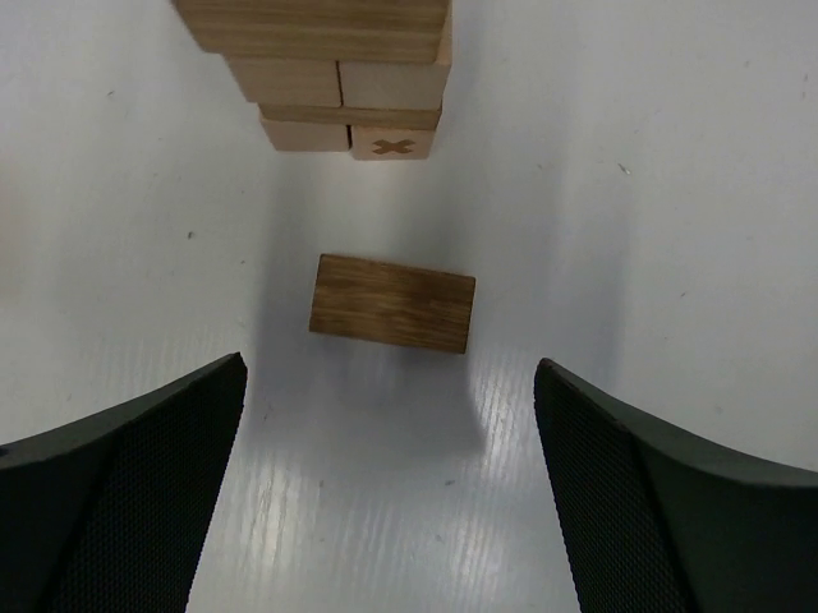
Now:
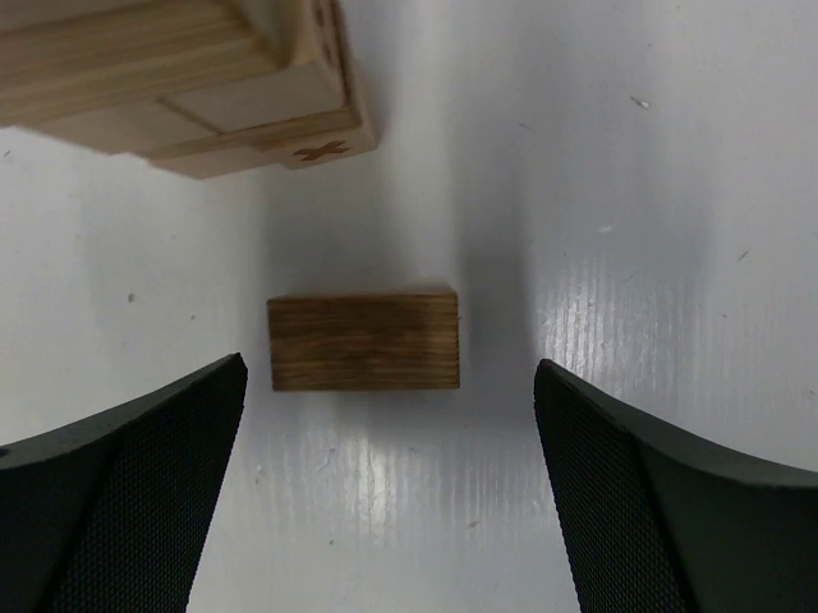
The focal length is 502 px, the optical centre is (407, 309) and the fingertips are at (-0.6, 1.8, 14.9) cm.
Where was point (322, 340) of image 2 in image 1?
[361, 294]
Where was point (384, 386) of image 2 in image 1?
[404, 342]
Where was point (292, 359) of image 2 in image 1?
[331, 306]
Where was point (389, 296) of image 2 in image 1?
[422, 270]
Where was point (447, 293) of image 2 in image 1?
[469, 276]
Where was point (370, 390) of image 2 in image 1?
[391, 343]
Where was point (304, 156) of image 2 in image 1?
[377, 148]
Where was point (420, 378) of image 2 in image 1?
[435, 339]
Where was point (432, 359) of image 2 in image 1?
[447, 326]
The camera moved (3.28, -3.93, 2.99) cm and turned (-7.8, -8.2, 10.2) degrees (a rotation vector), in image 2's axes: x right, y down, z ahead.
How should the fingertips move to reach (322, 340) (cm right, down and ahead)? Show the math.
Match in image 1: (361, 294)
Lens distortion: small
Corrected for the turn = (361, 294) rotated by (7.8, 8.2, -10.2) degrees = (425, 227)
Parallax in y = 227 - 340 = -113 px
Pixels from centre = 227 - 309 = -82 px
Depth = (focal length · move down - pixels from centre · move ahead) / parallax = (502 · (-3.93) - (-82) · 2.99) / (-113) = (-1972.86 - (-245.18)) / (-113) = -1727.68 / (-113) = 15.3 cm
Right of the camera = (x - centre x) · depth / focal length = (322 - 407) · 15.3 / 502 = -2.6 cm
Down from the camera = (y - centre y) · depth / focal length = (340 - 309) · 15.3 / 502 = 0.9 cm
Offset = (right, down, depth) - fingertips = (-2.6, 0.9, 15.3) - (-0.6, 1.8, 14.9) = (-2.0, -0.9, 0.4) cm
Between the fingers? maybe
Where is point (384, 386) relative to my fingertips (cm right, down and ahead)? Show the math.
Match in image 1: (404, 342)
Lens distortion: small
Corrected for the turn = (404, 342) rotated by (7.8, 8.2, -10.2) degrees = (476, 267)
Parallax in y = 267 - 386 = -119 px
Pixels from centre = 267 - 309 = -42 px
Depth = (focal length · move down - pixels from centre · move ahead) / parallax = (502 · (-3.93) - (-42) · 2.99) / (-119) = (-1972.86 - (-125.58)) / (-119) = -1847.28 / (-119) = 15.5 cm
Right of the camera = (x - centre x) · depth / focal length = (384 - 407) · 15.5 / 502 = -0.7 cm
Down from the camera = (y - centre y) · depth / focal length = (386 - 309) · 15.5 / 502 = 2.4 cm
Offset = (right, down, depth) - fingertips = (-0.7, 2.4, 15.5) - (-0.6, 1.8, 14.9) = (-0.1, 0.6, 0.6) cm
Between the fingers? yes
